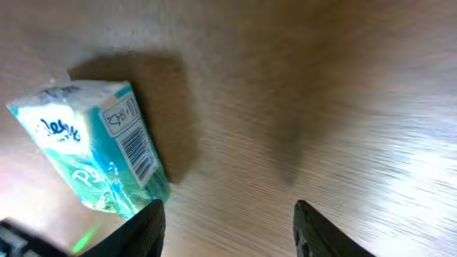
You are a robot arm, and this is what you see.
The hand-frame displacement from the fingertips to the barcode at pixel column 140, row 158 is 4.2cm to the left, 1.0cm up and 2.5cm forward.
